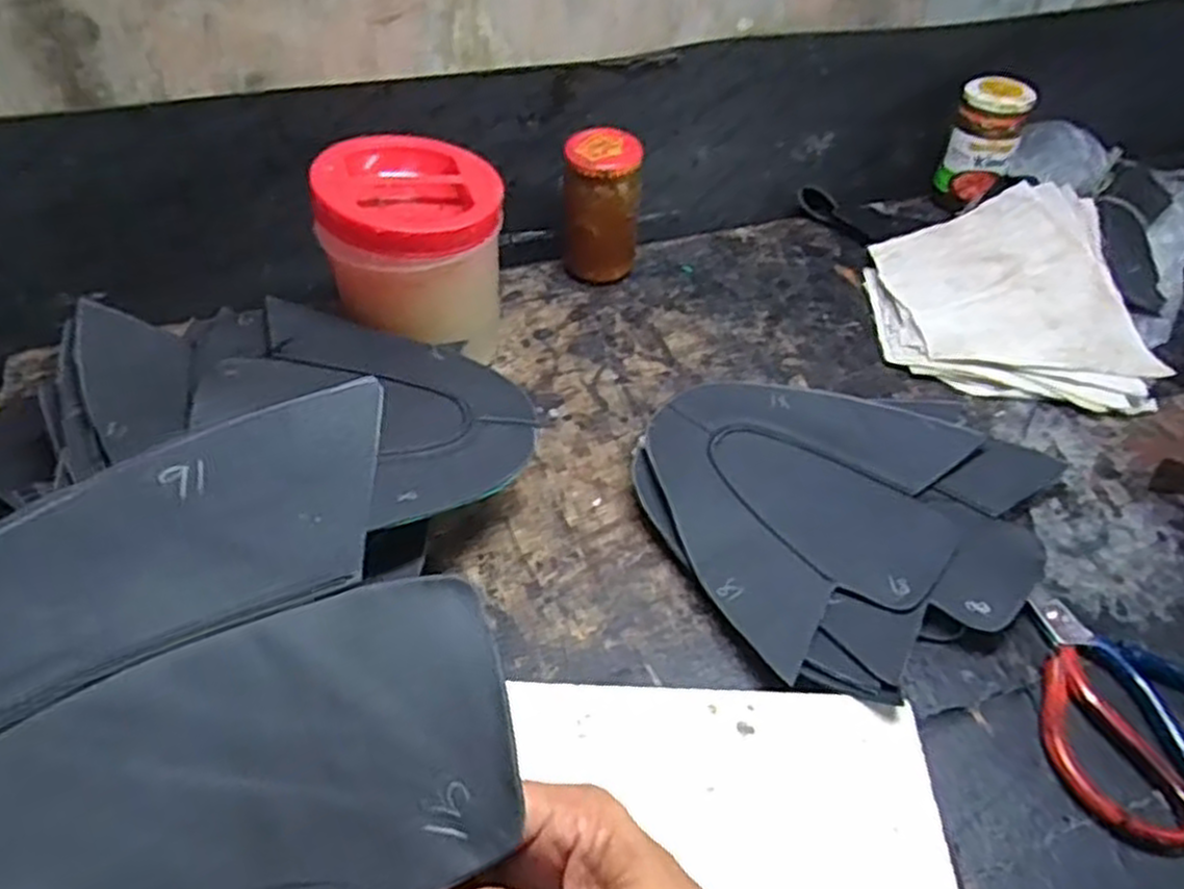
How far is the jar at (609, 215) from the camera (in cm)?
67.8
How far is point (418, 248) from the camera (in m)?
0.516
